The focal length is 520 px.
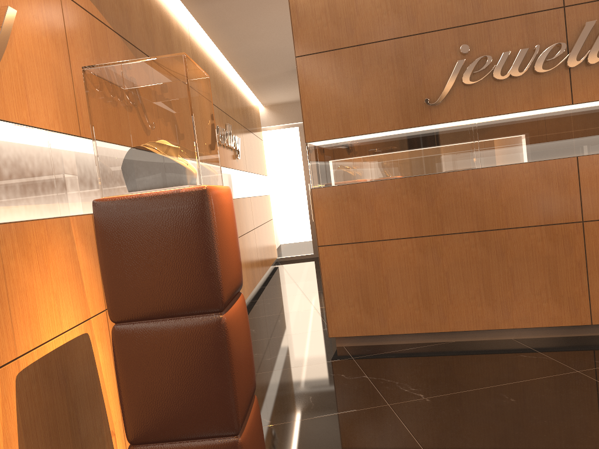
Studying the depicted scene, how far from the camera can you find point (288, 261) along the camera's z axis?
1110cm

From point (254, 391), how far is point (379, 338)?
2.47 m

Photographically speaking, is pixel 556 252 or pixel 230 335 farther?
pixel 556 252

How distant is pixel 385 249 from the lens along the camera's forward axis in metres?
4.47

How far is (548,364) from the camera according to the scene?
370 cm

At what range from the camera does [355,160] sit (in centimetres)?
447

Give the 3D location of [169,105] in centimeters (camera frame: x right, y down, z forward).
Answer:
(-49, -45, 195)

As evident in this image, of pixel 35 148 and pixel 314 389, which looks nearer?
pixel 35 148

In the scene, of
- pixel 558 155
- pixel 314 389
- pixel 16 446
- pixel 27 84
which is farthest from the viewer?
pixel 558 155

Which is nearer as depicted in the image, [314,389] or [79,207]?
[79,207]

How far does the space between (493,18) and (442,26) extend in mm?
389

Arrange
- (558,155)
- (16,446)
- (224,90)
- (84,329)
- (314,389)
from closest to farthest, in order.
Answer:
(16,446)
(84,329)
(314,389)
(558,155)
(224,90)

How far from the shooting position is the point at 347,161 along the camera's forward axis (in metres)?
4.48

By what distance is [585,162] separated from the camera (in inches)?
159

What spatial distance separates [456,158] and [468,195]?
1.06ft

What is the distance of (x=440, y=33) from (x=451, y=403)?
2.85 m

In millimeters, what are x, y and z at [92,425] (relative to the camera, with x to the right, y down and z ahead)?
(-987, 959, 2468)

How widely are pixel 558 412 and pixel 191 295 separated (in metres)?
2.30

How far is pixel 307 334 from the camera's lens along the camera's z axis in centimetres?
524

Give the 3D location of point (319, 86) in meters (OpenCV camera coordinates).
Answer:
(0.17, -1.19, 4.48)

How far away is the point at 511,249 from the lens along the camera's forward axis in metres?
4.23

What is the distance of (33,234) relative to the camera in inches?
85.3

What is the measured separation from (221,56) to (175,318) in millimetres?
5637
